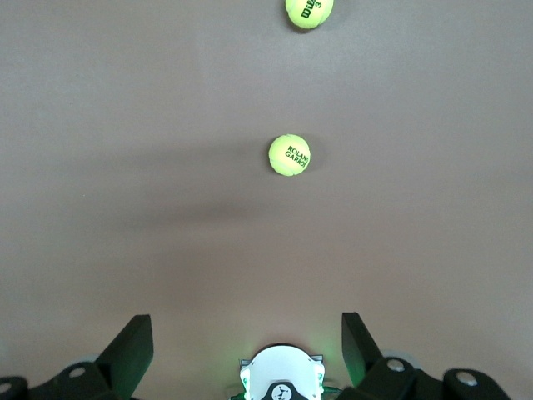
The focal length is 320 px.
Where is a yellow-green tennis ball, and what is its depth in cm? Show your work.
Location: (289, 154)
Opposite edges: (269, 155), (310, 155)
Span in pixels = 310 − 269 = 41 px
True span ≈ 6.7 cm
Depth = focal length × true span ÷ span in pixels = 320 × 6.7 ÷ 41 = 52.3 cm
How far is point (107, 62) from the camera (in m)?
0.519
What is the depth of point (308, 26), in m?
0.472
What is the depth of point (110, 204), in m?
0.601
